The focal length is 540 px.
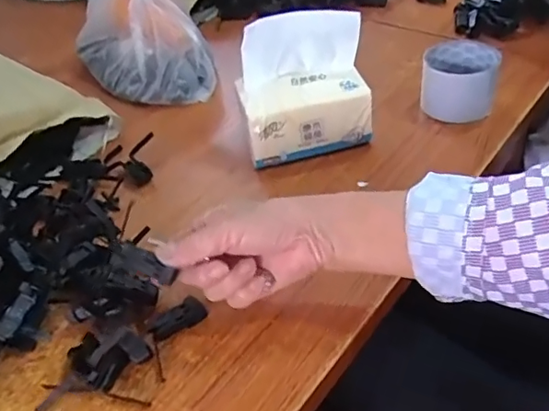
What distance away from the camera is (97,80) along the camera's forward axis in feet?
2.464

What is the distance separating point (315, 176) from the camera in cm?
56.8

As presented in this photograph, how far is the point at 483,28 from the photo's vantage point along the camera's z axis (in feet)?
2.433

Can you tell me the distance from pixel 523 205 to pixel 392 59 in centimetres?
44.1

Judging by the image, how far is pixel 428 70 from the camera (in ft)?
1.924

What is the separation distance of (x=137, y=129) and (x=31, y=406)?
35.5 centimetres

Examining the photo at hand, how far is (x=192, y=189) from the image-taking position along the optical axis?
1.919ft

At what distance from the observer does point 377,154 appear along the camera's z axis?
22.67 inches

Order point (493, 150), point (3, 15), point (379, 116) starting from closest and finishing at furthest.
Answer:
1. point (493, 150)
2. point (379, 116)
3. point (3, 15)

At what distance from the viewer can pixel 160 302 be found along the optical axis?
46.4 cm

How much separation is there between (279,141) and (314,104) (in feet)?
0.172

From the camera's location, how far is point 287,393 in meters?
0.390

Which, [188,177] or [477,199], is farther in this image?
[188,177]

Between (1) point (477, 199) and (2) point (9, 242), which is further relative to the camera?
(2) point (9, 242)

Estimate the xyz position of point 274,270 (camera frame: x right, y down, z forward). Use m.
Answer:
(0.000, 0.050, 0.410)

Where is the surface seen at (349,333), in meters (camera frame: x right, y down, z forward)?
(0.059, 0.101, 0.417)

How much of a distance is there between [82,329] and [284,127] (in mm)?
269

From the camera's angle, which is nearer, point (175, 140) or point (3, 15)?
point (175, 140)

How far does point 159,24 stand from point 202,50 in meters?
0.058

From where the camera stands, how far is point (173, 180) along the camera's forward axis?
1.959 ft

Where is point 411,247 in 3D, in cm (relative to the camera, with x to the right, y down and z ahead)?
(9.4, 2.9, 36.3)

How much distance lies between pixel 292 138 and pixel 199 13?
1.421 ft

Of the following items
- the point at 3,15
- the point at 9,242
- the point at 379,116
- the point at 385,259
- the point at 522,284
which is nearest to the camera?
the point at 522,284
